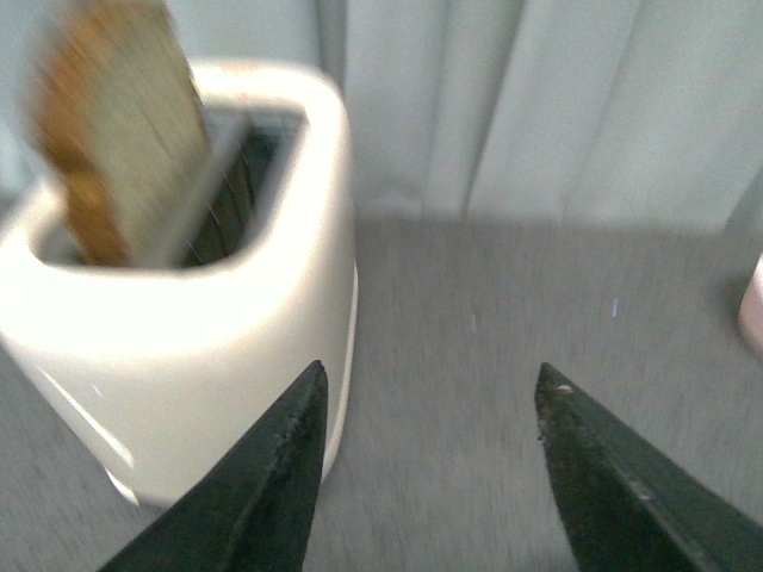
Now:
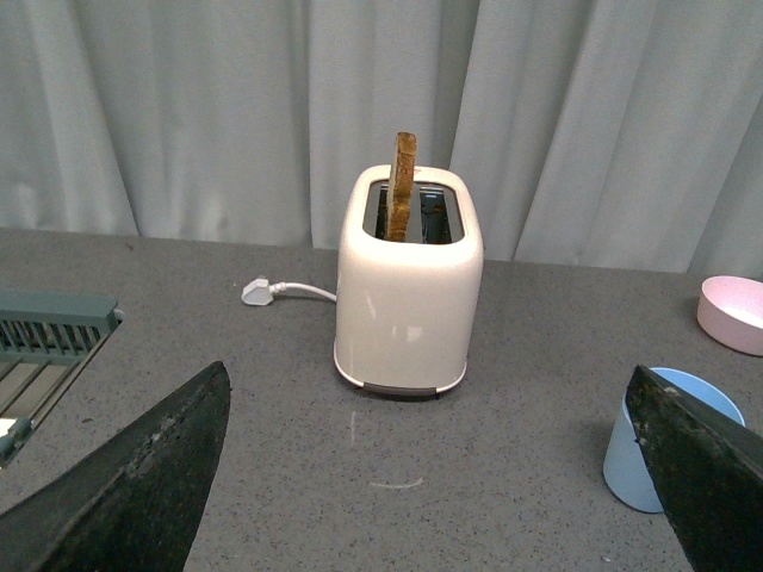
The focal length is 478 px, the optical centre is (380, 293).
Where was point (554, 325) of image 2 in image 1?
[511, 336]
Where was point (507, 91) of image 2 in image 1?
out of view
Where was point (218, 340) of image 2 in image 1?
out of view
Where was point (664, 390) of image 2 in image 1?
on the gripper
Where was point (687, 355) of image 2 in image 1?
[721, 391]
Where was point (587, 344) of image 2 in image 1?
hidden
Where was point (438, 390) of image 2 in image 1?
hidden
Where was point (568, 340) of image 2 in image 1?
[529, 365]
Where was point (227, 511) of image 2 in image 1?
out of view
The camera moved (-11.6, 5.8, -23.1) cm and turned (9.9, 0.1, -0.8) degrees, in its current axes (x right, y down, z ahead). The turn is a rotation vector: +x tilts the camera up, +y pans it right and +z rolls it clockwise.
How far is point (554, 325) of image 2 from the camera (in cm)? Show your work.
Same point in image 1: (511, 336)
Lens distortion: small
With the camera's turn undone = (511, 336) rotated by (-9.9, -0.1, 0.8) degrees = (513, 423)
Parallax in y = 423 - 325 = 98 px
Pixels from centre = 423 - 293 = 130 px
Depth = (focal length · move down - pixels from centre · move ahead) / parallax = (478 · 5.8 - 130 · (-23.1)) / 98 = (2772.4 - (-3003)) / 98 = 5775.4 / 98 = 58.9 cm
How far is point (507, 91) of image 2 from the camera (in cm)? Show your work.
Same point in image 1: out of view, so can't triangulate
Depth ≈ 59.1 cm
